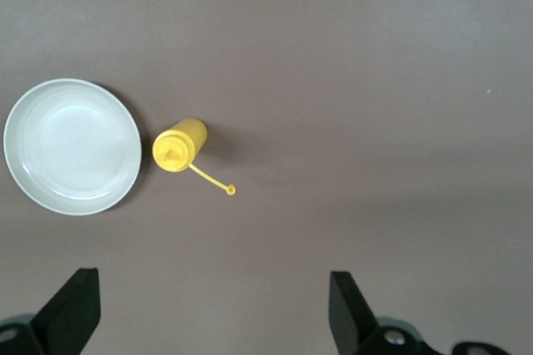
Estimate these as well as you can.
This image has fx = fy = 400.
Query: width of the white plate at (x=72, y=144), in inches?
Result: 7.7 in
